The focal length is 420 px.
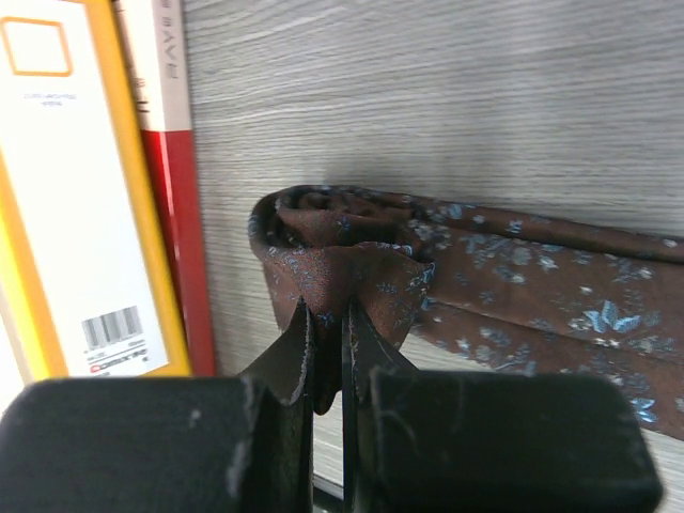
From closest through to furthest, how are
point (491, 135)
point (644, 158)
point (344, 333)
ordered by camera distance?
point (344, 333), point (644, 158), point (491, 135)

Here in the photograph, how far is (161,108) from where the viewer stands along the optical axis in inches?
8.71

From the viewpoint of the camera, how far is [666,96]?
0.422 feet

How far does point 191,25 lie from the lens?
0.718 feet

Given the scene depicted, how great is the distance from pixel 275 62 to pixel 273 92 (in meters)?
0.014

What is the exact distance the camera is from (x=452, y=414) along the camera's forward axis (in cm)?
3.3

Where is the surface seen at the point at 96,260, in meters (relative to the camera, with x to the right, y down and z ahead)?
(-0.124, 0.001, 0.210)

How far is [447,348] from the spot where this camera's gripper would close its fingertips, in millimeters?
64

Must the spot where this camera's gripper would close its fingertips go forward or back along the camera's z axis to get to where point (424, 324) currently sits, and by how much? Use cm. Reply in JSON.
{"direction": "forward", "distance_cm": 3.8}

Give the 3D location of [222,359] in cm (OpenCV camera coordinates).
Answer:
(-8.3, 6.9, 28.8)

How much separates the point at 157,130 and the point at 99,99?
0.097 feet

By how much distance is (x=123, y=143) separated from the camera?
8.46 inches

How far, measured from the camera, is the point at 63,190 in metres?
0.197

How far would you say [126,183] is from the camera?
217 mm

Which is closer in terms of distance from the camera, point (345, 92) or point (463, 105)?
point (463, 105)

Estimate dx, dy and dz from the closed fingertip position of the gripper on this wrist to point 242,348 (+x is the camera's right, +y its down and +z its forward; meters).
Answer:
(-0.062, 0.041, 0.124)

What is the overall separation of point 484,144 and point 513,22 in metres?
0.042

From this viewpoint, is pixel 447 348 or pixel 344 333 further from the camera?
pixel 447 348

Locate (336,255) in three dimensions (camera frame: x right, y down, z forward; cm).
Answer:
(-0.2, -0.1, 12.6)

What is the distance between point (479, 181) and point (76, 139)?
0.614 feet

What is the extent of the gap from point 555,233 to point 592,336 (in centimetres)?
3.8

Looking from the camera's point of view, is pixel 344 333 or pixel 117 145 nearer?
pixel 344 333

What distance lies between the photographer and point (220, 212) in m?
0.247

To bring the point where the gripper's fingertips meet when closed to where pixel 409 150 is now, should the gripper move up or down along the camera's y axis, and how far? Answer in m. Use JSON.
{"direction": "up", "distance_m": 0.064}

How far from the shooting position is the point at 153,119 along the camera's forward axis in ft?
0.736

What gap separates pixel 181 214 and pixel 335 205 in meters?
0.116

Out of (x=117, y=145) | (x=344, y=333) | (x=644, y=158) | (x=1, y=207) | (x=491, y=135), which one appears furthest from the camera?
(x=117, y=145)
